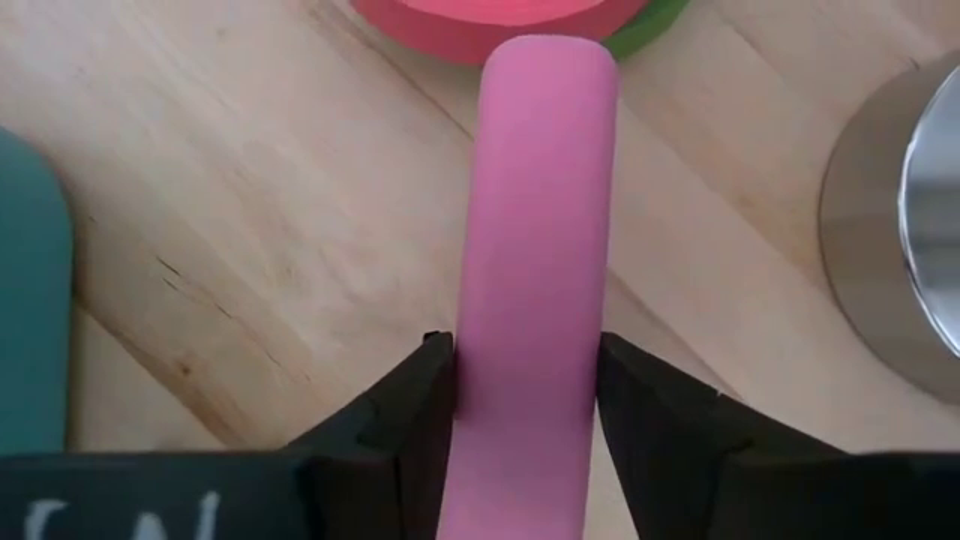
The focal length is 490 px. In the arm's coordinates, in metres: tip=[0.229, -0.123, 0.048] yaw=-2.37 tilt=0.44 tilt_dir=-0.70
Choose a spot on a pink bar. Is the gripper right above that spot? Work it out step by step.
Pink bar: at (537, 225)
Spot straight below the gripper: (529, 359)
Error right in the picture ≈ 0.001 m
Error up in the picture ≈ 0.028 m
Picture right, in the arm's axes = (cos(yaw), sin(yaw)) = (cos(-2.37), sin(-2.37)) = (-0.717, -0.697)
Picture up, in the arm's axes = (-sin(yaw), cos(yaw)) = (0.697, -0.717)
Move = error right × picture right + error up × picture up = 0.001 × (-0.717, -0.697) + 0.028 × (0.697, -0.717) = (0.019, -0.021) m
Goal = tip + move = (0.229, -0.123) + (0.019, -0.021) = (0.248, -0.144) m
Length of the move = √(0.019² + (-0.021)²) = 0.028 m
Lined up (within 0.02 m)? 0.028 ≥ 0.02, so no
